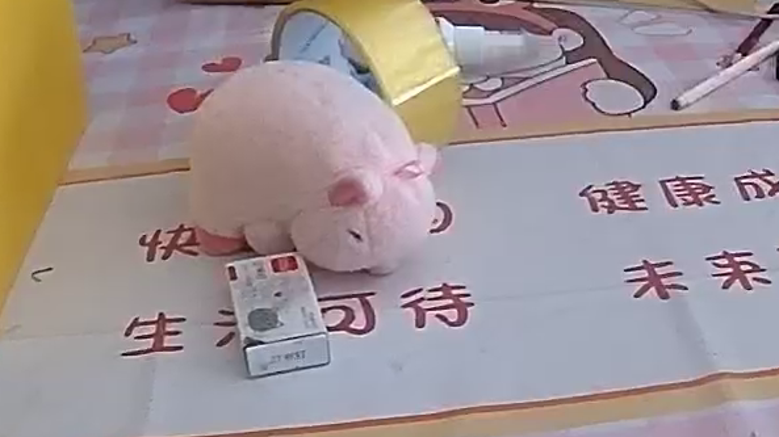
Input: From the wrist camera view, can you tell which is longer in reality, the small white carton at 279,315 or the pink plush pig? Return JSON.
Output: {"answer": "pink plush pig"}
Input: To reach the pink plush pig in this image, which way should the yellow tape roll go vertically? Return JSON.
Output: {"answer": "down"}
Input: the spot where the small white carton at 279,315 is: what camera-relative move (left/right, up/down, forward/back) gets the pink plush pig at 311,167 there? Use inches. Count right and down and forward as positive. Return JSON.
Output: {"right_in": 0, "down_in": 2, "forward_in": 0}
